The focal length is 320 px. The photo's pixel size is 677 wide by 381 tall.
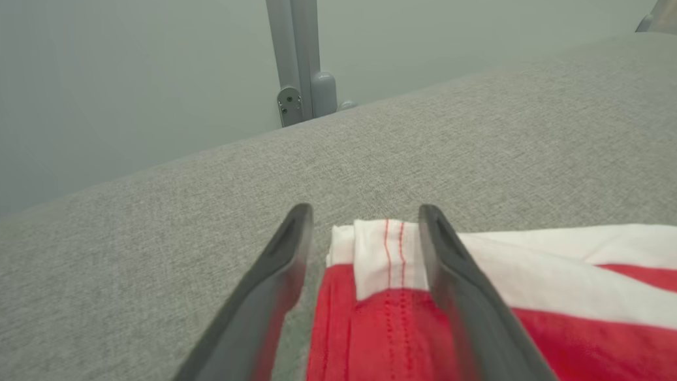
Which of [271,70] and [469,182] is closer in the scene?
[469,182]

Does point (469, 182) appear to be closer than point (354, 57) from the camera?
Yes

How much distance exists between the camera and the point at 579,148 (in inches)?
6.53

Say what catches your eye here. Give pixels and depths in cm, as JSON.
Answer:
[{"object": "metal post", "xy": [297, 43], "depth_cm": 42.0}]

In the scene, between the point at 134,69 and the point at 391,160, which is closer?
the point at 391,160

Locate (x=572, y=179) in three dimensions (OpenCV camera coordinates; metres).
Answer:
(0.115, -0.006, 0.148)

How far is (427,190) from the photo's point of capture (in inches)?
5.75

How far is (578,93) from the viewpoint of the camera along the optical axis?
0.21 meters

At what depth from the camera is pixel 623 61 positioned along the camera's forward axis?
253 millimetres

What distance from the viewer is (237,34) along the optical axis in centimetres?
37.5

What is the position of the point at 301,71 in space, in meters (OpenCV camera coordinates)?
(-0.050, -0.164, 0.444)

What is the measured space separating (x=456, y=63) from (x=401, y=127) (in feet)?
1.50

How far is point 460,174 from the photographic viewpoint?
6.01 inches

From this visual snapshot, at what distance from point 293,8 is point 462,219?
0.36 m

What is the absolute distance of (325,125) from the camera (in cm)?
18.7

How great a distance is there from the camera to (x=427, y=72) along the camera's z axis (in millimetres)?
552

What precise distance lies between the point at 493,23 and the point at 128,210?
617mm

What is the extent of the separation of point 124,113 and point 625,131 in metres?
0.46
